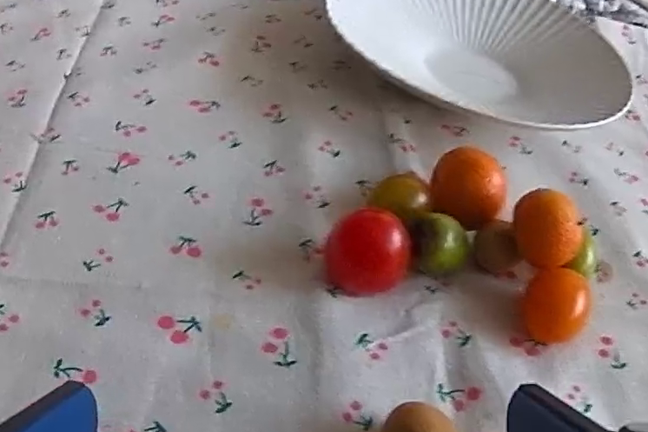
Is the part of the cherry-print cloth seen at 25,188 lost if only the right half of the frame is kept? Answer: yes
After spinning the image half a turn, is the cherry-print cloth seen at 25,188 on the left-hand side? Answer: no
